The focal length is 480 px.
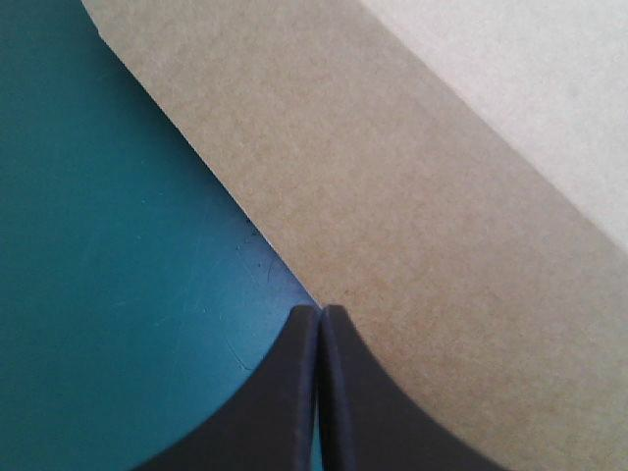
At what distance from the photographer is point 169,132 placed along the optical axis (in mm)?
275

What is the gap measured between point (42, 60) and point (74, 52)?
2.0 centimetres

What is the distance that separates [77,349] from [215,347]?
0.232 feet

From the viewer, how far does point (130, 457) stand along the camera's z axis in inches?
8.89

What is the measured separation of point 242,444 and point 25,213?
10.05 inches

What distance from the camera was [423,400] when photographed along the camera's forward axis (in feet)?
0.58

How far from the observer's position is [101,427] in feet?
0.76

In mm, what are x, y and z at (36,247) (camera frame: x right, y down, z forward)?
(-148, 19, 263)

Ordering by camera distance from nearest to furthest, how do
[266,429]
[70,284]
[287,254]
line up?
[266,429] → [287,254] → [70,284]

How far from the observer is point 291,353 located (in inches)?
3.66

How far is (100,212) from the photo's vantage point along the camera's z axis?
26.5cm

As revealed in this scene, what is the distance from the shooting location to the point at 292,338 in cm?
9.9

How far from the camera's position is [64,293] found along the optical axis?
0.25 m

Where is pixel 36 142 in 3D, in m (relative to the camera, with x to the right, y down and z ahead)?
(-0.159, -0.040, 0.281)

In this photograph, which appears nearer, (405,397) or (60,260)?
(405,397)

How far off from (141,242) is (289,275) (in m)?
0.08

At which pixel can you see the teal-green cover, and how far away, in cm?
(99, 295), 25.2 cm
